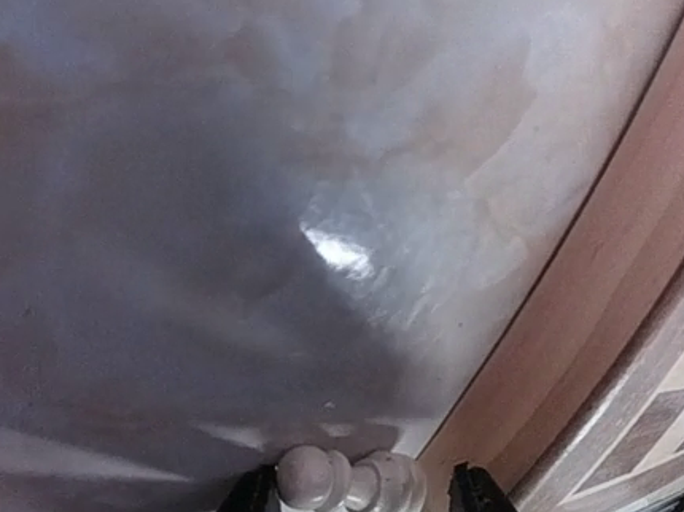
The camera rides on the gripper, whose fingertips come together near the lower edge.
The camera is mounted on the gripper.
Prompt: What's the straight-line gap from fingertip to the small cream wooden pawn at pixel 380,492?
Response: 0.5 cm

